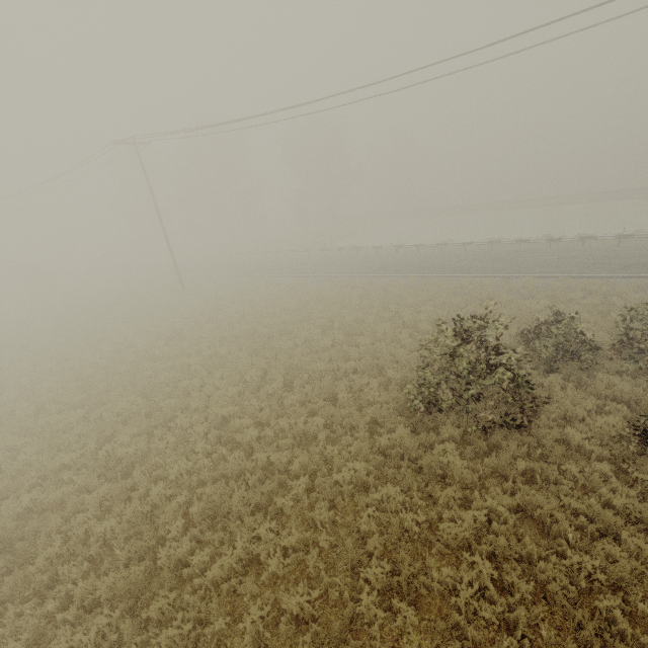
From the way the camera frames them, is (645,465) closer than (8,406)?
Yes

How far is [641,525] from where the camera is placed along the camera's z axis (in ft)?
19.9

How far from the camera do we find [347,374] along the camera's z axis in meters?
12.5

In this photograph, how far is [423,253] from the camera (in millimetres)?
28797

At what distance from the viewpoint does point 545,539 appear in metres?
6.37

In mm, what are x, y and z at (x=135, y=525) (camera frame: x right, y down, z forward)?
(-4442, 4751, 7621)

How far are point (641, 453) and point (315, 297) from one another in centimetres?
1642

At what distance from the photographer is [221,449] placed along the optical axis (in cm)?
955

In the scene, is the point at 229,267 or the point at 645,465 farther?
the point at 229,267

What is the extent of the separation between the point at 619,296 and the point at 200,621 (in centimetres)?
2026

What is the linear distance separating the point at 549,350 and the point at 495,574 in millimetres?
7294

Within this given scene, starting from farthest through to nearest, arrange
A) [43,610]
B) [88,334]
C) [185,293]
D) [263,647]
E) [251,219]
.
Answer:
1. [251,219]
2. [185,293]
3. [88,334]
4. [43,610]
5. [263,647]

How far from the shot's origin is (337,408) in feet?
32.8

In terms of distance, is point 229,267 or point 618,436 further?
point 229,267

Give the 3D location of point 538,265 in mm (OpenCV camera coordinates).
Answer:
(13766, -3743, 20828)

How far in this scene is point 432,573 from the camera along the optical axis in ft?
19.6

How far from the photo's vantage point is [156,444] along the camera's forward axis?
32.9 ft

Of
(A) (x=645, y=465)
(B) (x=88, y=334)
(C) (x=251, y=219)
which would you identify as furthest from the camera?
(C) (x=251, y=219)

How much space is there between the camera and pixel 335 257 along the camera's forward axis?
32.5 metres
